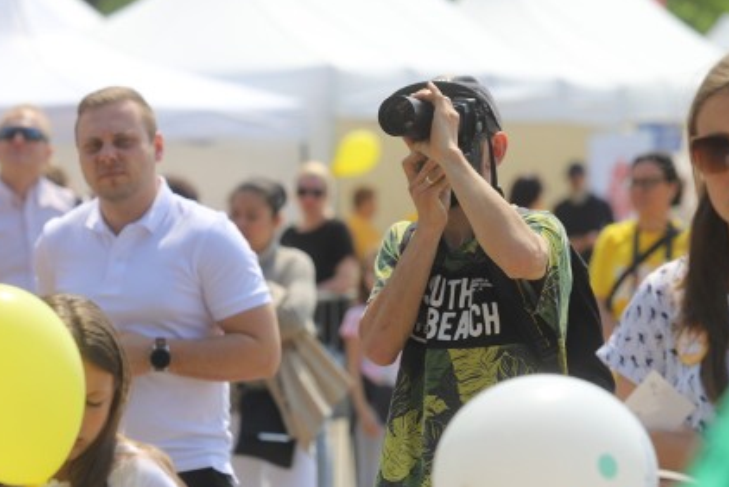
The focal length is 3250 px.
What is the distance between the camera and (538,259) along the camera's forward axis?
6639 millimetres

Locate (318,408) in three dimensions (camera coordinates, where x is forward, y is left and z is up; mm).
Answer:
(13873, 196, -705)

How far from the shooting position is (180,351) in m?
8.90

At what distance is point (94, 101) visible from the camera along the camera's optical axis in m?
9.63

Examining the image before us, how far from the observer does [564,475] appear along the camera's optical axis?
4.21 metres

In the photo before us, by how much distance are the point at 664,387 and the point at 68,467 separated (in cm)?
124

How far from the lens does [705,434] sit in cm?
598

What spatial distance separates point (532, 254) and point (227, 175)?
2584cm

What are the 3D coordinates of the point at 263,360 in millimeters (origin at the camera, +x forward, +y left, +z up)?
(9201, 286, -330)

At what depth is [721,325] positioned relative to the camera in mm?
6055

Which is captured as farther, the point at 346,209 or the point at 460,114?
the point at 346,209

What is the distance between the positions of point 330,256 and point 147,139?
40.3 ft

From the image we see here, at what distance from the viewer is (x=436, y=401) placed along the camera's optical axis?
684cm

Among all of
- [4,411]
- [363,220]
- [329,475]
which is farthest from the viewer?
[363,220]

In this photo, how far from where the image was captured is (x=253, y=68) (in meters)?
28.3

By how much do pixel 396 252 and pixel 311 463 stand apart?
6.98m

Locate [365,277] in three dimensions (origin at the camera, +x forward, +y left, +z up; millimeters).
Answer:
(18618, -5, -193)

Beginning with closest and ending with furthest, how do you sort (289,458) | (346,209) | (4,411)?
(4,411), (289,458), (346,209)

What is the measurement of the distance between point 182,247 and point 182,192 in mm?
9043

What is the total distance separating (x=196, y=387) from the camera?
29.9 ft

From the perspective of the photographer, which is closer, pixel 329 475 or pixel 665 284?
pixel 665 284

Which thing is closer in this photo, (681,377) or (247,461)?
(681,377)

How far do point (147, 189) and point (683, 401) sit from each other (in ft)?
11.9
